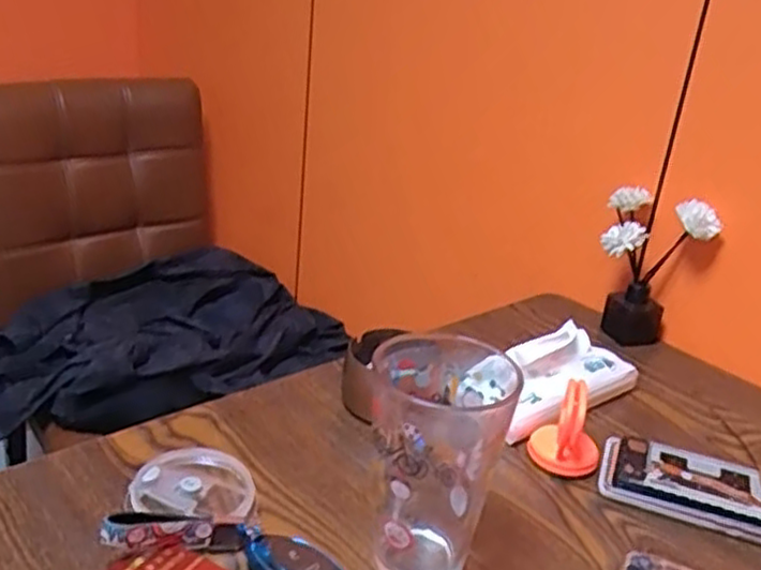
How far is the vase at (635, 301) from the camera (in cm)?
79.5
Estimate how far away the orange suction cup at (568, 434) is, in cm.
59.8
